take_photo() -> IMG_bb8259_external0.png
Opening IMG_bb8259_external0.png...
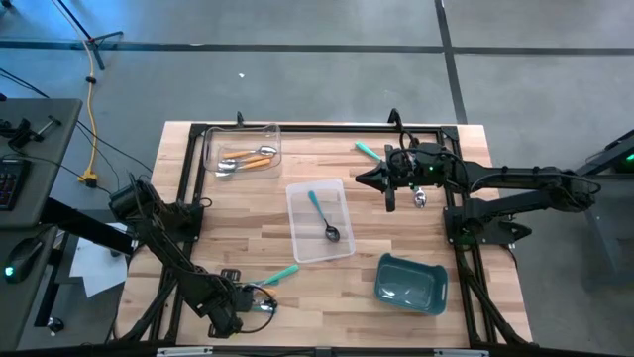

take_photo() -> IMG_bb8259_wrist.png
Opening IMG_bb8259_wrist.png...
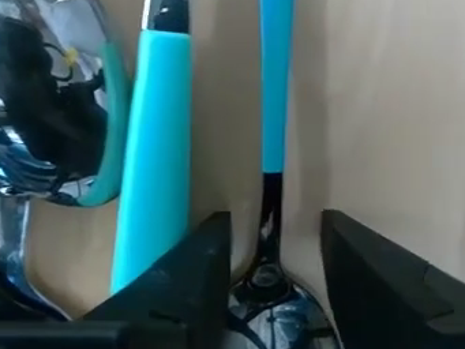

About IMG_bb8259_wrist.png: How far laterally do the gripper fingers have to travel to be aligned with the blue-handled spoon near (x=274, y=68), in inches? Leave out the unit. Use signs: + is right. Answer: -0.1
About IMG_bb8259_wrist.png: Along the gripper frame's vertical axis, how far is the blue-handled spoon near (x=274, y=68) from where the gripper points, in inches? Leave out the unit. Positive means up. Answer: 1.6
